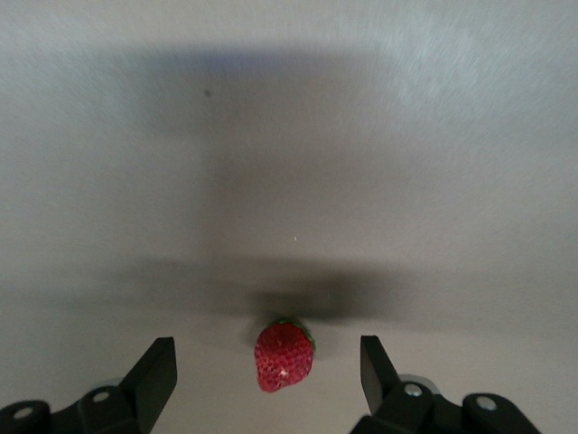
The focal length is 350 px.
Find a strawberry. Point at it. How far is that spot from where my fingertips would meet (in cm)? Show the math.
Where the fingertips would meet: pixel (268, 345), depth ~ 16.4 cm
Strawberry: pixel (285, 344), depth ~ 18.0 cm
Ahead = object depth - fingertip depth = 18.0 - 16.4 = 1.6 cm
Right of the fingertips ~ 0.8 cm
Down from the fingertips ~ 0.5 cm
Total distance = sqrt(ahead**2 + right**2 + down**2) = sqrt(1.6**2 + 0.8**2 + 0.5**2) = 1.9 cm
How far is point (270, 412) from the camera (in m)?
0.220
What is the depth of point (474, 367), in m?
0.194
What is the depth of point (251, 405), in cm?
21.9
